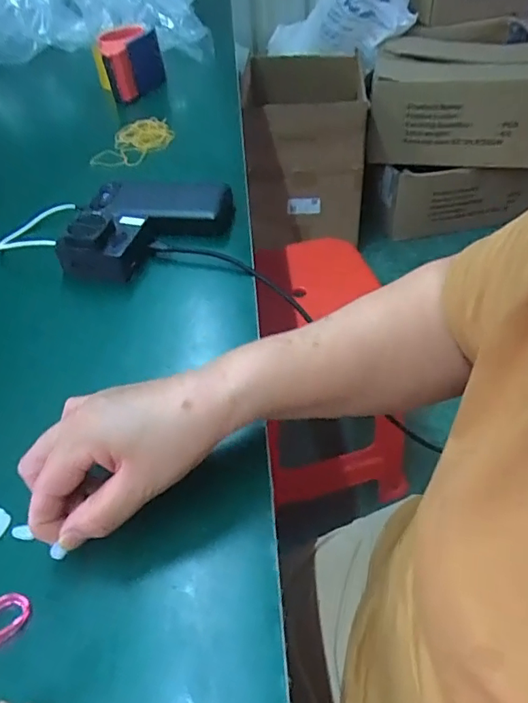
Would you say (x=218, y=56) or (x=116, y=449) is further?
(x=218, y=56)

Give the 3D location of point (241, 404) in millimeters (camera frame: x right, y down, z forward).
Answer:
(-13, 33, 320)

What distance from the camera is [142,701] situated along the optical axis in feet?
0.932

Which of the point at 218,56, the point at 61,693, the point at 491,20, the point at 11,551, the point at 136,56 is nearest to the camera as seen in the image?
the point at 61,693

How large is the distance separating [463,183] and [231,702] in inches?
72.28

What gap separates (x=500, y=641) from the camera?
0.647 feet

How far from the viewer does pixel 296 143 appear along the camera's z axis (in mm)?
1543

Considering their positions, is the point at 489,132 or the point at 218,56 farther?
the point at 489,132

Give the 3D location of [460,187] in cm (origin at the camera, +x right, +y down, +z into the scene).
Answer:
(67.9, -56.6, 181.7)

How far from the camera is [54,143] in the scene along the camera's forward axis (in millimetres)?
1042

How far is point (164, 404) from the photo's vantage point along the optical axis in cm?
30.7

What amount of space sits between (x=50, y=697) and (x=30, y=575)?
7.3 cm

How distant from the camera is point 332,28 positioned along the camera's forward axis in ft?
5.808

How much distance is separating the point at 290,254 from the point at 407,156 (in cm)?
96.3

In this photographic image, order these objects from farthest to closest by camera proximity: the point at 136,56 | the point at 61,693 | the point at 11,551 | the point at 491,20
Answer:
1. the point at 491,20
2. the point at 136,56
3. the point at 11,551
4. the point at 61,693

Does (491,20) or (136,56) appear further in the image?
(491,20)

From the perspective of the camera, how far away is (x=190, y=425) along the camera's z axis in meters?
0.306

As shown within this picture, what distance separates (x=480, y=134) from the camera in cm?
168.2

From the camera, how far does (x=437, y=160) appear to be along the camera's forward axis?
172.3 centimetres

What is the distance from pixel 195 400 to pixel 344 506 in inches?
33.68

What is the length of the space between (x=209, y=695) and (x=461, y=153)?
178.9 cm

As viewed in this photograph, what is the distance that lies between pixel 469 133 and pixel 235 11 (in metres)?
1.019

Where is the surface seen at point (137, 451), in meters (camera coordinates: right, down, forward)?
(-0.072, 0.057, 0.298)
